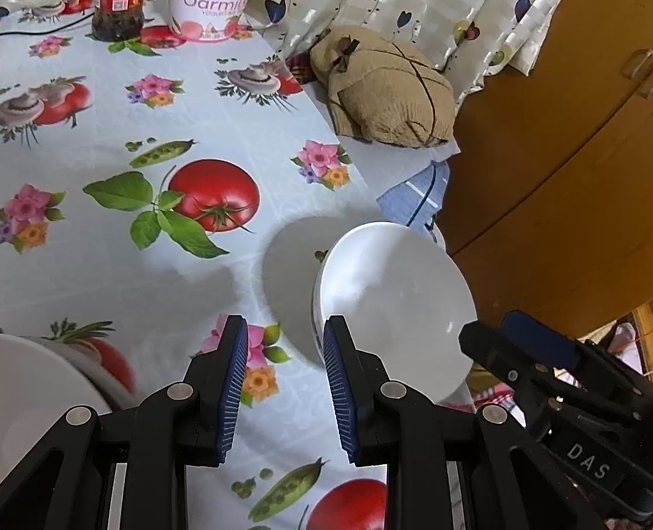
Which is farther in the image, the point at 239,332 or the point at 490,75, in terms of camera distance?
the point at 490,75

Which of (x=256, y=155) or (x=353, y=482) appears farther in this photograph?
(x=256, y=155)

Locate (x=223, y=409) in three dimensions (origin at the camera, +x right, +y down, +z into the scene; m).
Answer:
(-0.024, 0.036, 0.075)

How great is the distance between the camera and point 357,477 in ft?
0.613

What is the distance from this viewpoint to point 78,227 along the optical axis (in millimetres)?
178

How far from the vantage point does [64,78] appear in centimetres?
21.9

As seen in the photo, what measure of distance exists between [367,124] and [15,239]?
494 mm

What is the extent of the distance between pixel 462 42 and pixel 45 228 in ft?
2.754

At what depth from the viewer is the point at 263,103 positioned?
11.93 inches

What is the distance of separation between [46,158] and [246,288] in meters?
0.187

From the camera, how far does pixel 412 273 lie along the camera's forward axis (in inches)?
8.16

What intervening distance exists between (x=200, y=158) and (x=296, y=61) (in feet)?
1.511

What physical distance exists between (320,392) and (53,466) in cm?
17.0

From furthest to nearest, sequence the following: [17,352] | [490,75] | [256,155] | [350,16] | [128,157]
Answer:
[490,75] > [350,16] > [256,155] > [128,157] > [17,352]

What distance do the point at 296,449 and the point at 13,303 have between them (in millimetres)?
194

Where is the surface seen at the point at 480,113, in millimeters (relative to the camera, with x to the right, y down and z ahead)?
(420, -387, 773)

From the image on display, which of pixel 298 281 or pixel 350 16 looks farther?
pixel 350 16

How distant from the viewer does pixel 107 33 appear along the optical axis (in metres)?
0.252

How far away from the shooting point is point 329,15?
0.486 metres

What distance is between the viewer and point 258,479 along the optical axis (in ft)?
0.538

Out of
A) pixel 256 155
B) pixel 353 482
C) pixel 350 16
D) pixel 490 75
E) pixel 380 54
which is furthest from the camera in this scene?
pixel 490 75

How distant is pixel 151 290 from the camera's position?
18.6 cm

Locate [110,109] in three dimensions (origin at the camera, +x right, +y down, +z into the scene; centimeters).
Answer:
(-18.3, -13.3, 22.7)
